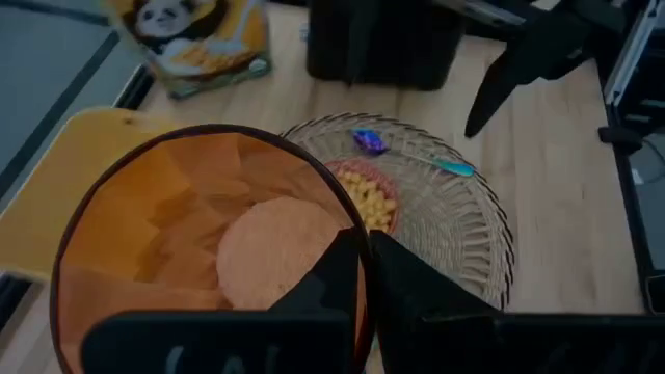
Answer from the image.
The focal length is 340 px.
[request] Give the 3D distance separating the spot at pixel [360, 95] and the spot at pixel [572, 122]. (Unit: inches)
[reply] 13.4 inches
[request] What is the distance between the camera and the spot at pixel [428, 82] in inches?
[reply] 20.9 inches
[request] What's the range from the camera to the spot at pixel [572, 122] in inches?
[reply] 20.8 inches
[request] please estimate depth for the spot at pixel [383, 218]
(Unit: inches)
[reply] 14.8 inches
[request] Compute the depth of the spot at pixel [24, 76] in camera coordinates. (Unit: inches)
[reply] 64.0 inches
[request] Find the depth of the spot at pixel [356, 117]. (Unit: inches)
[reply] 20.1 inches
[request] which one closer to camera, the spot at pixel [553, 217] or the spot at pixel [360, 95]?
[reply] the spot at pixel [553, 217]
